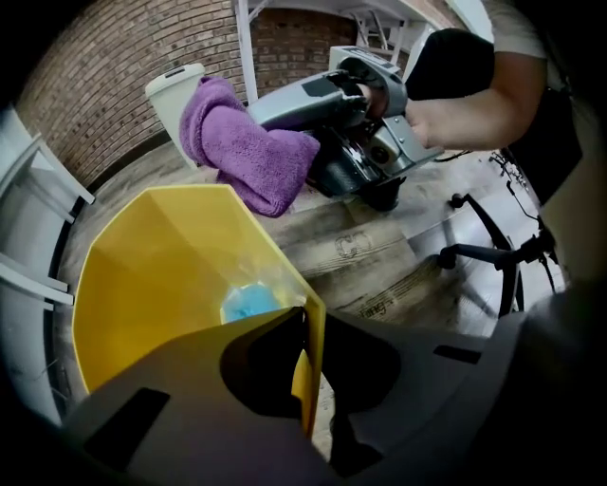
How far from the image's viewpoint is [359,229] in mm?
409

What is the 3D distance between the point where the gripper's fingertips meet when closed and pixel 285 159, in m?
0.107

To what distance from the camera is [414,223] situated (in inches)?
16.84

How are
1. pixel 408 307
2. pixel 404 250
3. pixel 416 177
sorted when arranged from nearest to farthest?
pixel 408 307, pixel 404 250, pixel 416 177

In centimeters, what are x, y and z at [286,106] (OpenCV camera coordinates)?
(-1.2, -8.9, 7.5)

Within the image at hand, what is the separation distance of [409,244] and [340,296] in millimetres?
281

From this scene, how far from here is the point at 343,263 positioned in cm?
36.4

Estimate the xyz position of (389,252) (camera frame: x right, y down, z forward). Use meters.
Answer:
(0.248, 0.038, 0.380)

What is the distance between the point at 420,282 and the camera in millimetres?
342

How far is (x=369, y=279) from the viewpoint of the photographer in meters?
0.346

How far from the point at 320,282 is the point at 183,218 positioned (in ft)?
0.993

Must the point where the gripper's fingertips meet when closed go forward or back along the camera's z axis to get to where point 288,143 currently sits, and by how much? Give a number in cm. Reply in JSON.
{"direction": "back", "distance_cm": 3.2}

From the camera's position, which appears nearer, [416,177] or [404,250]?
[404,250]

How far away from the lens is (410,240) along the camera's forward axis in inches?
15.68

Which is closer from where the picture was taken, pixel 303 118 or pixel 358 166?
pixel 303 118

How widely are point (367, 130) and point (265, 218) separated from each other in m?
0.352

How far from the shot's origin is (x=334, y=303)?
321 mm

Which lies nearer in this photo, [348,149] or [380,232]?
[348,149]

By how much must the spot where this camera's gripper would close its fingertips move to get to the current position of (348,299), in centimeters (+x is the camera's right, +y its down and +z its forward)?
(10.0, 9.4, 21.5)

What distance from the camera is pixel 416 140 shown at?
9.2cm

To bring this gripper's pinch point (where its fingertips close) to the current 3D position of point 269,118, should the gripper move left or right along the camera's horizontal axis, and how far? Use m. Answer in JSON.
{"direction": "left", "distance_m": 0.030}

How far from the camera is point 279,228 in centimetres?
40.5

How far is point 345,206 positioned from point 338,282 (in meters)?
0.242

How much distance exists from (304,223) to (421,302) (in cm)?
41.0

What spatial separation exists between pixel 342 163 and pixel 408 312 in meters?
0.402

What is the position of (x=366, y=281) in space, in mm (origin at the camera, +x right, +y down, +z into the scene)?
(162, 110, 344)

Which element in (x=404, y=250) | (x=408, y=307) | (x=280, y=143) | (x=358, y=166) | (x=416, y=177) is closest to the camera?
(x=280, y=143)
